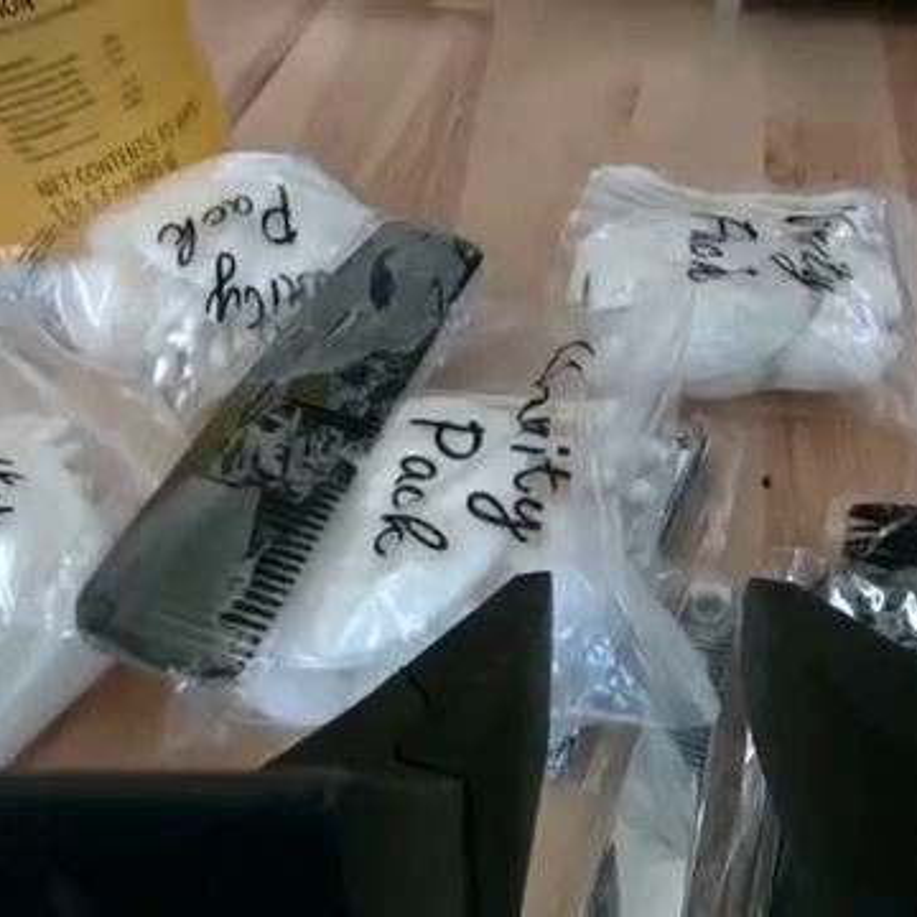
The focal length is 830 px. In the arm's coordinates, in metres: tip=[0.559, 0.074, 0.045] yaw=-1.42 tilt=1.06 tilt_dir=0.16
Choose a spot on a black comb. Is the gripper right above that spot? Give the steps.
Black comb: at (276, 459)
Spot straight below the gripper: (632, 728)
Gap right in the image: about -0.063 m
Gap up in the image: about 0.039 m
Image right, in the arm's axes = (cos(yaw), sin(yaw)) = (cos(-1.42), sin(-1.42)) = (0.150, -0.989)
Image up, in the arm's axes = (-sin(yaw), cos(yaw)) = (0.989, 0.150)
Move = gap right * image right + gap up * image up = -0.063 * (0.150, -0.989) + 0.039 * (0.989, 0.150) = (0.029, 0.068) m
Target = tip + move = (0.559, 0.074) + (0.029, 0.068) = (0.588, 0.142) m
Length of the move = sqrt(0.029^2 + 0.068^2) = 0.074 m
Lined up (within 0.02 m)? 0.074 >= 0.02, so no
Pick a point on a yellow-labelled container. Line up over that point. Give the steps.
Yellow-labelled container: at (36, 90)
Spot straight below the gripper: (632, 728)
Gap right in the image: about -0.129 m
Gap up in the image: about 0.125 m
Image right, in the arm's axes = (cos(yaw), sin(yaw)) = (cos(-1.42), sin(-1.42)) = (0.150, -0.989)
Image up, in the arm's axes = (-sin(yaw), cos(yaw)) = (0.989, 0.150)
Move = gap right * image right + gap up * image up = -0.129 * (0.150, -0.989) + 0.125 * (0.989, 0.150) = (0.104, 0.146) m
Target = tip + move = (0.559, 0.074) + (0.104, 0.146) = (0.663, 0.220) m
Length of the move = sqrt(0.104^2 + 0.146^2) = 0.179 m
Lined up to begin with (within 0.02 m)? 0.179 >= 0.02, so no
